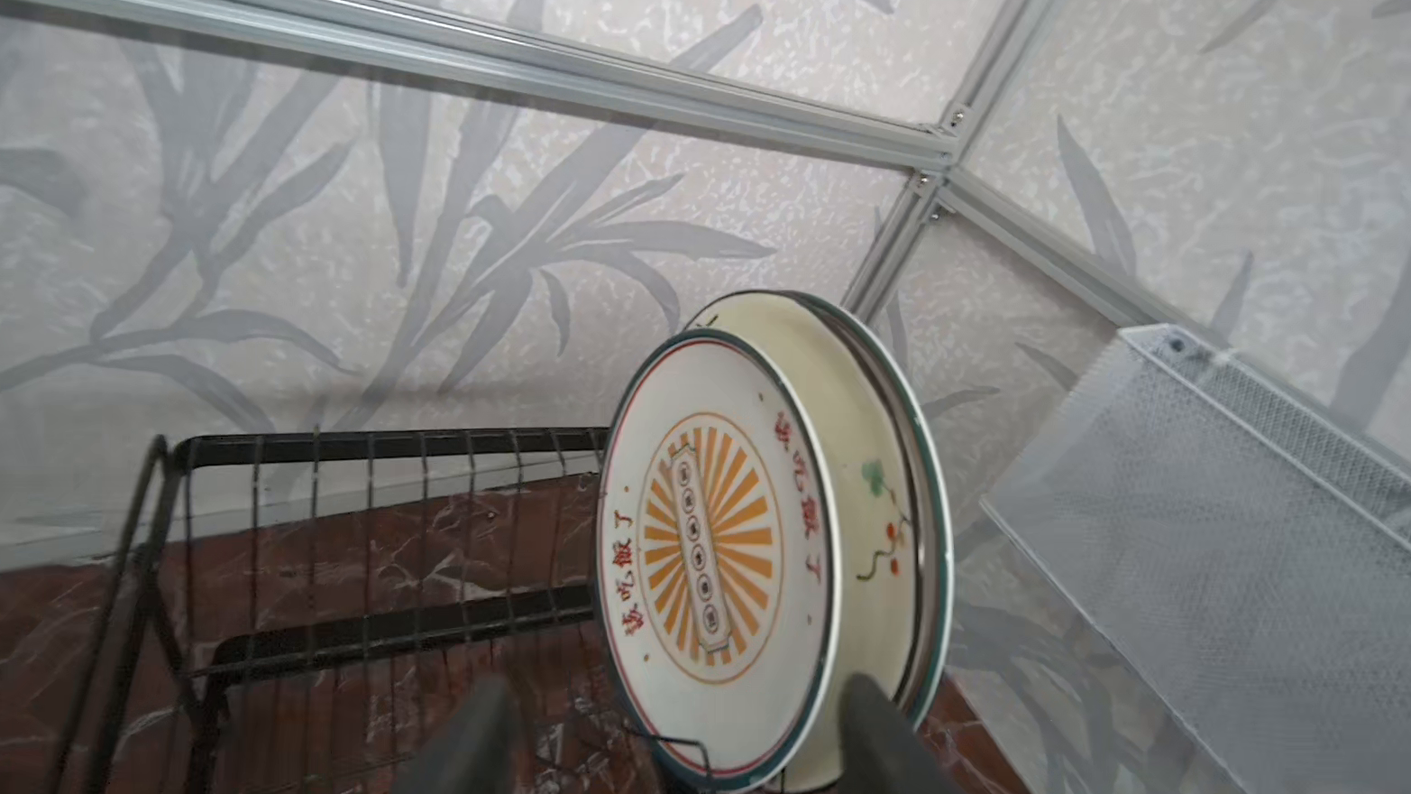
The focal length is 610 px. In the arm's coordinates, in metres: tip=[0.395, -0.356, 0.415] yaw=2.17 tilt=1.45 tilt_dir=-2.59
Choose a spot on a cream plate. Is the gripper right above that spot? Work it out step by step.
Cream plate: at (865, 429)
Spot straight below the gripper: below the image
Error right in the image ≈ 0.082 m
Error up in the image ≈ 0.120 m
Image right, in the arm's axes = (cos(yaw), sin(yaw)) = (cos(2.17), sin(2.17)) = (-0.564, 0.826)
Image up, in the arm's axes = (-sin(yaw), cos(yaw)) = (-0.826, -0.564)
Move = error right * image right + error up * image up = 0.082 * (-0.564, 0.826) + 0.120 * (-0.826, -0.564) = (-0.145, 0.000) m
Target = tip + move = (0.395, -0.356) + (-0.145, 0.000) = (0.250, -0.356) m
Distance to move = sqrt((-0.145)^2 + 0.000^2) = 0.145 m
Lined up (within 0.02 m)? 0.145 >= 0.02, so no
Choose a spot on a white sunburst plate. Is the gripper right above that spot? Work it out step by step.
White sunburst plate: at (702, 541)
Spot straight below the gripper: below the image
Error right in the image ≈ 0.057 m
Error up in the image ≈ 0.140 m
Image right, in the arm's axes = (cos(yaw), sin(yaw)) = (cos(2.17), sin(2.17)) = (-0.564, 0.826)
Image up, in the arm's axes = (-sin(yaw), cos(yaw)) = (-0.826, -0.564)
Move = error right * image right + error up * image up = 0.057 * (-0.564, 0.826) + 0.140 * (-0.826, -0.564) = (-0.148, -0.032) m
Target = tip + move = (0.395, -0.356) + (-0.148, -0.032) = (0.247, -0.388) m
Distance to move = sqrt((-0.148)^2 + (-0.032)^2) = 0.151 m
Lined up (within 0.02 m)? 0.151 >= 0.02, so no
